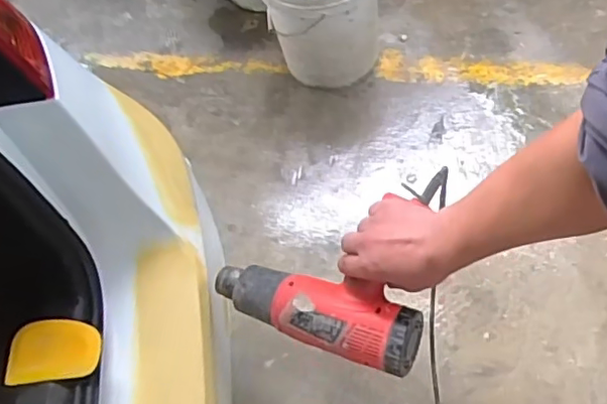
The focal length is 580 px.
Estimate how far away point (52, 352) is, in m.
0.612
